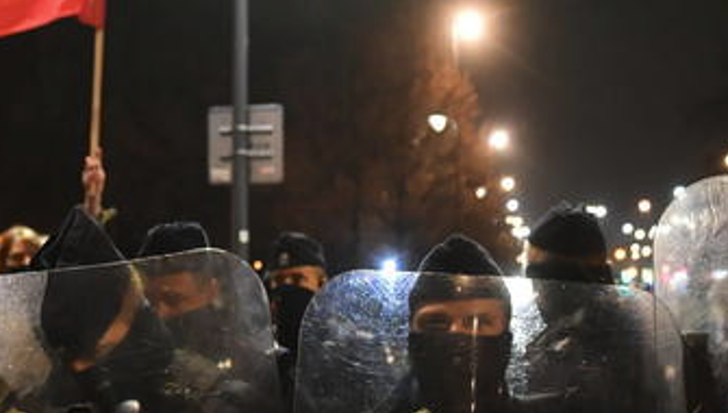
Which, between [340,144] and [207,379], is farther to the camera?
[340,144]

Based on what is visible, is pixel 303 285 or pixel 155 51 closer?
pixel 303 285

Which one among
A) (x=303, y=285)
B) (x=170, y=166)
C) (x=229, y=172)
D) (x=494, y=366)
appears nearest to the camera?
(x=494, y=366)

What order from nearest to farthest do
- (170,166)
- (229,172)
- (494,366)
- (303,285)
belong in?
(494,366) → (303,285) → (229,172) → (170,166)

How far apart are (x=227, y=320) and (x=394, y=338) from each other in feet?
1.49

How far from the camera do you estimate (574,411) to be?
312cm

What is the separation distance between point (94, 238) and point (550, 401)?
1.44 metres

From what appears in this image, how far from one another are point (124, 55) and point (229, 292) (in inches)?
1417

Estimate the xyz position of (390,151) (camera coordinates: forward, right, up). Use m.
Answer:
(39.26, 0.69, 1.48)

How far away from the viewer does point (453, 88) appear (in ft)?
131

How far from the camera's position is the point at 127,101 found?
1503 inches

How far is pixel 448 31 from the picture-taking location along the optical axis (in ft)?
133

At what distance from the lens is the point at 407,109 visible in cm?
3960

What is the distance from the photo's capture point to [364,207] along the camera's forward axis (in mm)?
38781

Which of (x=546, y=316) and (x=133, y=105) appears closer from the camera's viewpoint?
(x=546, y=316)

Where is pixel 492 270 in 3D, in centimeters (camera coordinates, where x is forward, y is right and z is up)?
(348, 31, -15)

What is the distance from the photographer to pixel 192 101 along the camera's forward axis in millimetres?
38271

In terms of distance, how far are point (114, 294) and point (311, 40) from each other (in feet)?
124

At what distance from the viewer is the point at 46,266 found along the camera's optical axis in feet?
13.2

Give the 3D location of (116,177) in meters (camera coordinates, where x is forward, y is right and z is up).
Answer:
(38.07, -6.55, 0.78)

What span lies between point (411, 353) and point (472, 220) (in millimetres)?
38705

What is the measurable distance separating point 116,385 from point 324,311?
0.53m

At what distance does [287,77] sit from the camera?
131ft
